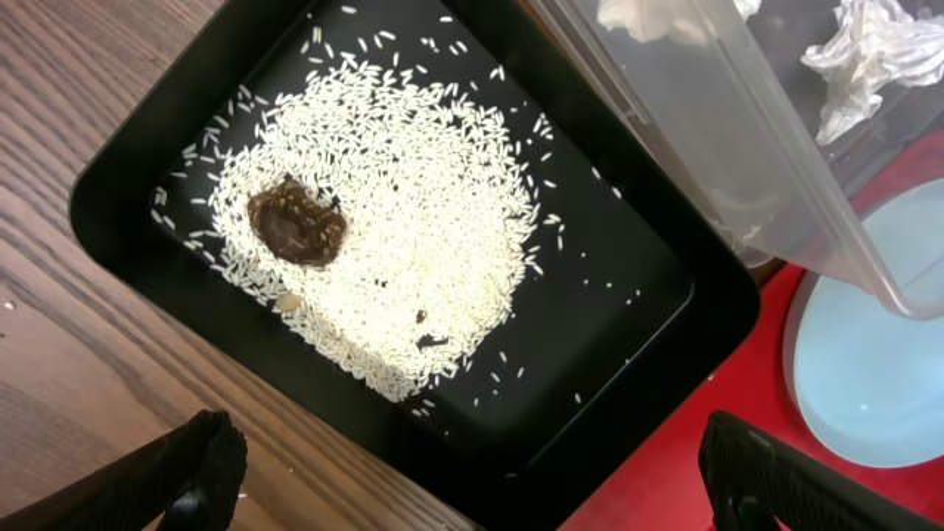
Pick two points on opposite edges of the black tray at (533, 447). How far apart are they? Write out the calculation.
Real size ≈ 26.7 cm
Edges: (196, 40), (655, 426)
Apparent size = √((655 - 196)² + (426 - 40)²) = 600 px
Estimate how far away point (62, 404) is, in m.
0.235
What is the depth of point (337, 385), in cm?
24.3
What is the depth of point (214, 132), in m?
0.215
